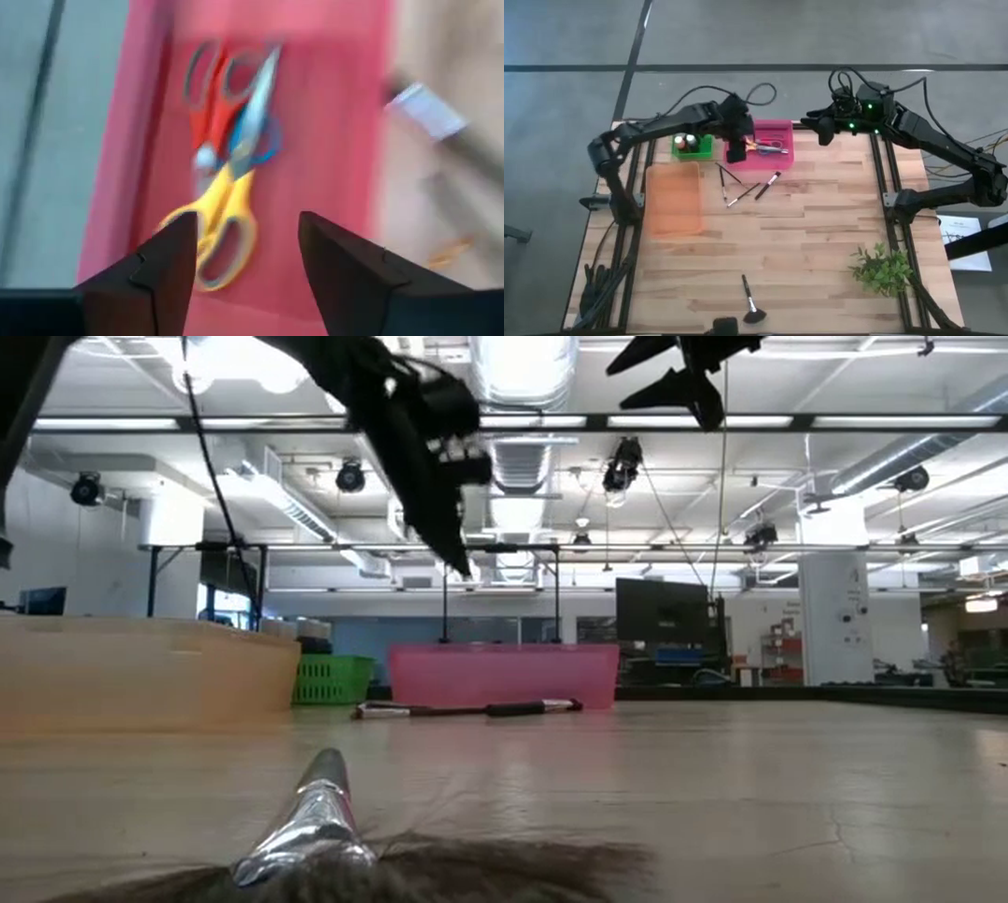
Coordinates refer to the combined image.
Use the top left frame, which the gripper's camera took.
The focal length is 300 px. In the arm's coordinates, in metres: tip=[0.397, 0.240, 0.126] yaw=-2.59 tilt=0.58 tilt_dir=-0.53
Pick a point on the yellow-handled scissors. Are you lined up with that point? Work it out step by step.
Yellow-handled scissors: pixel (215, 218)
Going straight down, the gripper lands at: (286, 219)
Gap right in the image ≈ -0.053 m
Gap up in the image ≈ 0.001 m
Image right, in the arm's axes = (cos(yaw), sin(yaw)) = (cos(-2.59), sin(-2.59)) = (-0.852, -0.524)
Image up, in the arm's axes = (-sin(yaw), cos(yaw)) = (0.524, -0.852)
Move = gap right · image right + gap up · image up = -0.053 · (-0.852, -0.524) + 0.001 · (0.524, -0.852) = (0.046, 0.027) m
Target = tip + move = (0.397, 0.240) + (0.046, 0.027) = (0.443, 0.267) m
Distance to move = √(0.046² + 0.027²) = 0.053 m
Lined up (within 0.02 m)? 0.053 ≥ 0.02, so no
